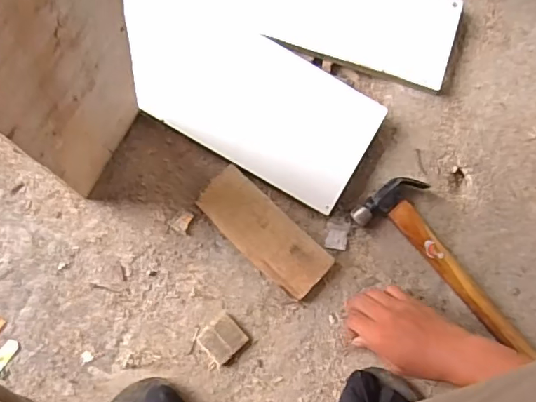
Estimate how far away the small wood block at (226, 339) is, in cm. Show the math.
Edges: (207, 356), (240, 326)
True size ≈ 5.3 cm
Size in pixels = √((240 − 207)² + (356 − 326)²) = 45 px
Focal length ≈ 510 px
Depth = focal length × true size ÷ size in pixels = 510 × 5.3 ÷ 45 = 60.1 cm
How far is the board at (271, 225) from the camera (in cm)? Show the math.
Edges: (209, 182), (318, 284)
True size ≈ 17.8 cm
Size in pixels = √((318 − 209)² + (284 − 182)²) = 149 px
Depth = focal length × true size ÷ size in pixels = 510 × 17.8 ÷ 149 = 60.9 cm
